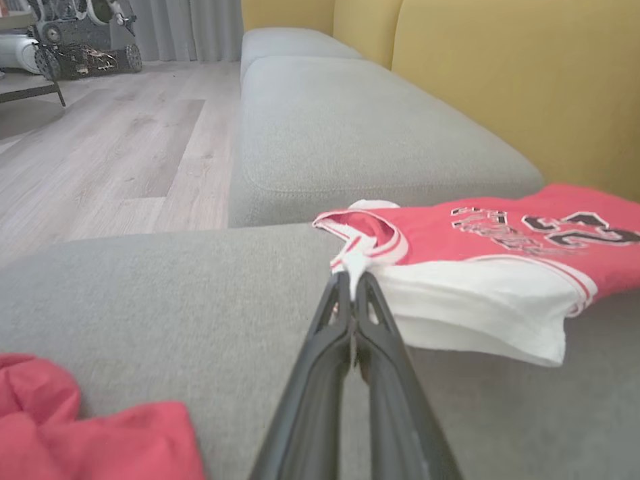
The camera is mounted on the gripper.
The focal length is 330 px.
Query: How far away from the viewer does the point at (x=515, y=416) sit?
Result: 16.9 cm
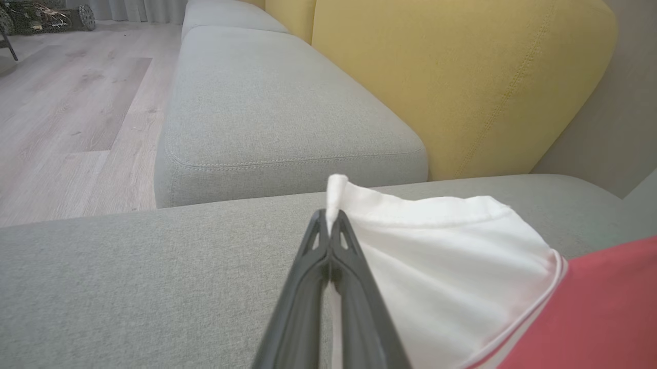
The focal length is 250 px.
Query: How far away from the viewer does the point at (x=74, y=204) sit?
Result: 67.8 cm
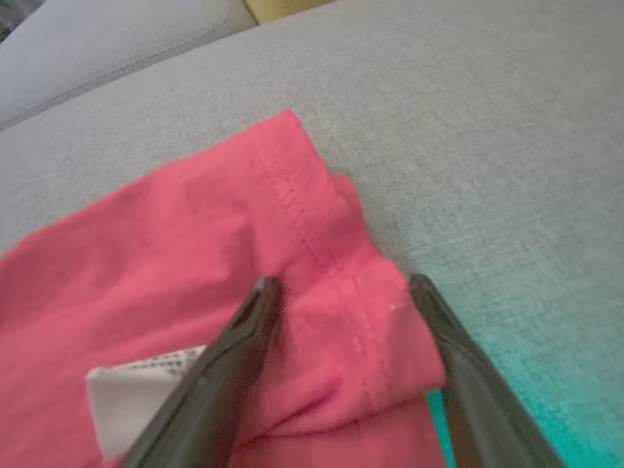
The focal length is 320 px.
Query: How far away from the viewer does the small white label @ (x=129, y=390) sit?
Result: 7.4 cm
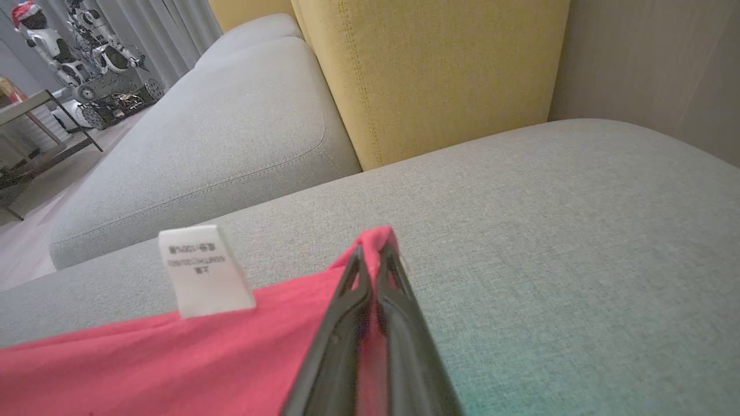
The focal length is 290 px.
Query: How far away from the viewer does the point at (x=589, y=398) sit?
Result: 12.0 cm
